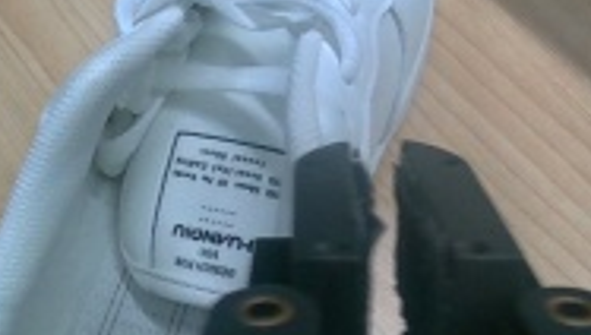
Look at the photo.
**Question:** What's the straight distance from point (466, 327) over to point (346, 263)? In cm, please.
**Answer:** As the crow flies, point (466, 327) to point (346, 263) is 1.6 cm.

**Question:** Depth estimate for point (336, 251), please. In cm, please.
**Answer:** In this image, the depth of point (336, 251) is roughly 8.2 cm.

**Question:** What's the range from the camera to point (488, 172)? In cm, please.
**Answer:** The camera is separated from point (488, 172) by 25.0 cm.

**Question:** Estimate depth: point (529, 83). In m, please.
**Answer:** The range from the camera to point (529, 83) is 0.269 m.

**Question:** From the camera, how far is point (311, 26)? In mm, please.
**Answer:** Looking through the camera, point (311, 26) is about 177 mm away.

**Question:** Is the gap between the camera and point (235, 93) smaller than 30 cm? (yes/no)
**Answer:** yes

